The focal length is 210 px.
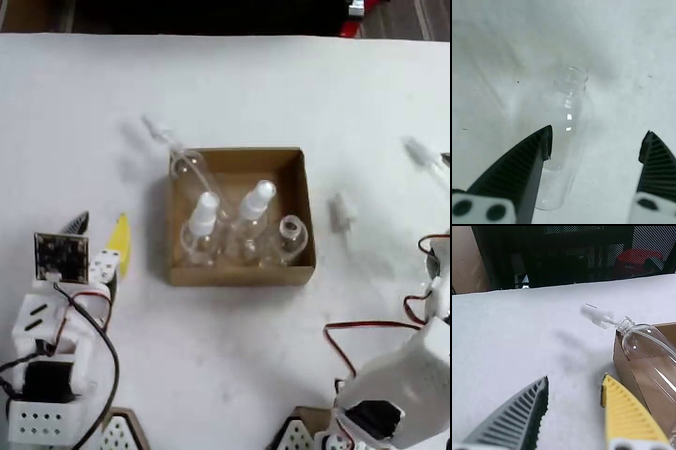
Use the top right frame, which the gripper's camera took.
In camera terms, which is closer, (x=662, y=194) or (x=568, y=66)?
(x=662, y=194)

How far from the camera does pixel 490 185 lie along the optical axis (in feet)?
0.29

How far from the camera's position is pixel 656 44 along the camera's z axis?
0.14 metres

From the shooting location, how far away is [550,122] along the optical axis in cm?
17.7

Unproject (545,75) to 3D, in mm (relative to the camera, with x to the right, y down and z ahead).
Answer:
(-14, -28, 162)

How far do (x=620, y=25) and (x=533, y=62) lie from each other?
0.216 feet

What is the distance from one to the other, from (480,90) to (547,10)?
0.08m

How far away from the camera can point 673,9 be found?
12.8cm

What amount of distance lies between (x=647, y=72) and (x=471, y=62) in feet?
0.43

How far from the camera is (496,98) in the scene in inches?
6.90

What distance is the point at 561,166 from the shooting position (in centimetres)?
19.4

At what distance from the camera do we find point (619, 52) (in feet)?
0.47

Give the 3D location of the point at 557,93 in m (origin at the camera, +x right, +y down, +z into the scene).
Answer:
(-0.005, -0.015, 0.166)

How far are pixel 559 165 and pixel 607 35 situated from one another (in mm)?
120

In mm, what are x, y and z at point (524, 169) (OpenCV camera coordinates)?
(-19, 27, 100)

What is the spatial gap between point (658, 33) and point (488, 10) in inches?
4.44

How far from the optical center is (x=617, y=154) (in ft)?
0.59

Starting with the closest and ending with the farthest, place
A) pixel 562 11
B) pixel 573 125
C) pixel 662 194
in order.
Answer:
pixel 662 194
pixel 562 11
pixel 573 125

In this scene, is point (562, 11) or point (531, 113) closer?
point (562, 11)

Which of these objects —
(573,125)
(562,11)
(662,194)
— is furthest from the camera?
(573,125)

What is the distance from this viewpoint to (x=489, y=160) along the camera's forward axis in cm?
20.5

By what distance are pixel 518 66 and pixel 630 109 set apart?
0.09 metres

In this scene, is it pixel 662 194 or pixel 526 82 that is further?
pixel 526 82
